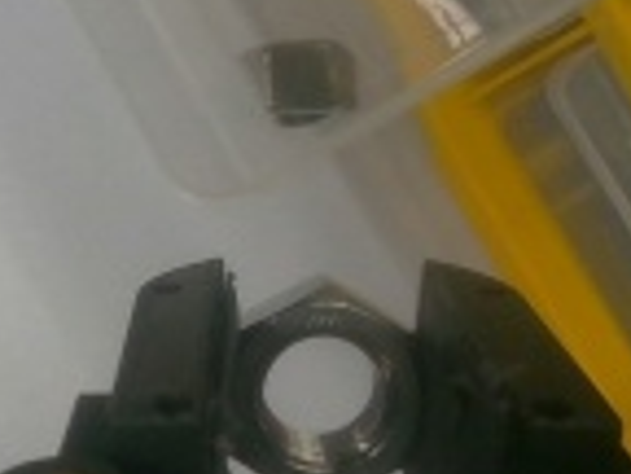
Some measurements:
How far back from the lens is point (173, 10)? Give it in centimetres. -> ~30.5 centimetres
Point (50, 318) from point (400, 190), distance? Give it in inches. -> ~4.7 inches
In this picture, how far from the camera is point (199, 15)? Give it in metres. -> ~0.307 metres
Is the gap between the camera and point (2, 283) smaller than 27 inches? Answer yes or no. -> yes
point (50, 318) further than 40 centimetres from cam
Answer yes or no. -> no
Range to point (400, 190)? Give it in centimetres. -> ~31.5 centimetres
